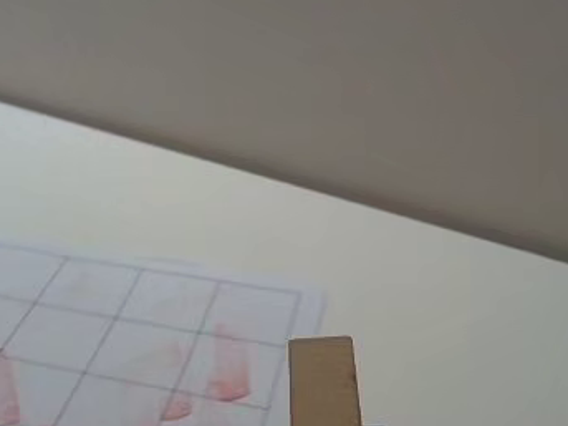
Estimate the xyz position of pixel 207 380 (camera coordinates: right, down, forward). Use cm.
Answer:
(-3.1, 6.9, 26.3)

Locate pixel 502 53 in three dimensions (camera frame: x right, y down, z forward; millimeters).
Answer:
(97, -70, 294)

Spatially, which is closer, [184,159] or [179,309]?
[179,309]

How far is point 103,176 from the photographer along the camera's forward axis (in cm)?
35.7

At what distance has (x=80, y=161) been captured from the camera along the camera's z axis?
0.364 m

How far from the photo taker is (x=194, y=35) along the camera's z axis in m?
0.362

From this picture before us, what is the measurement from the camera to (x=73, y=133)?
15.05 inches

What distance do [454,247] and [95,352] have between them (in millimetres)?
177

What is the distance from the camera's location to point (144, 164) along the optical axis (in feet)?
1.205

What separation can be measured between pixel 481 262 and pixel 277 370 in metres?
0.118

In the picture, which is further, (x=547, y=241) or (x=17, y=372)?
(x=547, y=241)

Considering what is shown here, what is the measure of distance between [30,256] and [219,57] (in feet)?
0.470

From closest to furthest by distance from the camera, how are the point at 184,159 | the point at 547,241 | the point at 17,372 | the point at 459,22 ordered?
the point at 17,372 → the point at 459,22 → the point at 547,241 → the point at 184,159

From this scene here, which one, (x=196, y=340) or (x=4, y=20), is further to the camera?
(x=4, y=20)

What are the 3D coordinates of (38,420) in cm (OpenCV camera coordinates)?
(-9.6, 8.1, 25.1)

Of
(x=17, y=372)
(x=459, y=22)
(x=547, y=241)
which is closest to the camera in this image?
(x=17, y=372)

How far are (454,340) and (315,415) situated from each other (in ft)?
0.440

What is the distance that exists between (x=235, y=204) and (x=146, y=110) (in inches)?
3.81

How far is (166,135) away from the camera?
407 millimetres

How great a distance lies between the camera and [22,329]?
0.927ft

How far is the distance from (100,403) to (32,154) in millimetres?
166

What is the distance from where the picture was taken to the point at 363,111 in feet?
1.116

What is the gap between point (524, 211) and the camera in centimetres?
32.6
